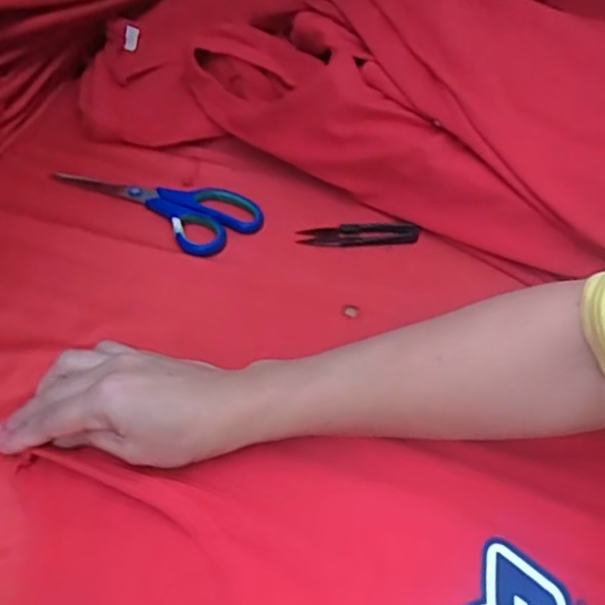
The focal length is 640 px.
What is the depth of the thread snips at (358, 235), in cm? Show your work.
Edge pixels: (298, 236), (420, 232)
Physical span ≈ 10.3 cm
Span in the image = sqrt((420 - 298)^2 + (236 - 232)^2) = 122 px
Distance from the camera = focal length * physical span / span in the image = 640 * 10.3 / 122 = 54.0 cm
